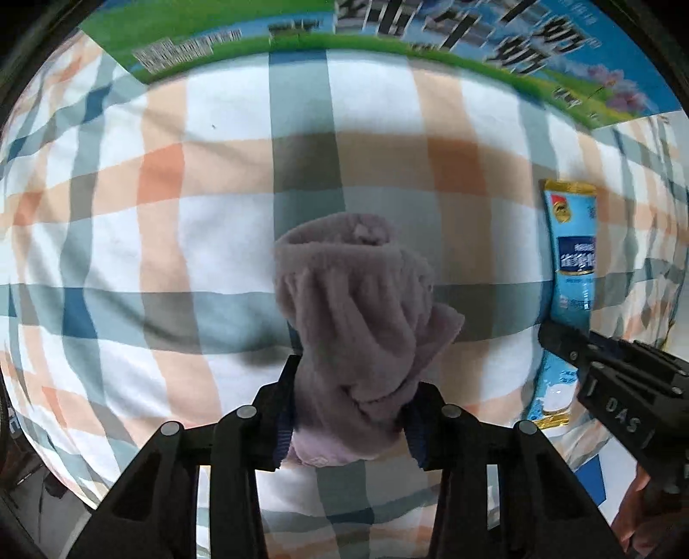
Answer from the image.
Compute the depth of the surface at (342, 124) in camera coordinates. A rough figure will do. Reply in plain English.

Roughly 100mm from the viewpoint.

How much greater is the camera distance to the surface at (520, 341) than to the surface at (136, 189)? A rough figure will do. Reply in plain English.

Just about 38mm.

is the surface at (463, 256) more distant from the lens than the surface at (434, 450)
Yes or no?

Yes.

From the camera, how far is the surface at (448, 76)? A rough figure will do. Reply in plain English.

99mm, roughly.

At what distance from the camera does the surface at (504, 341) appear? A rough figure will do. Reply in plain English.

About 129mm from the camera.

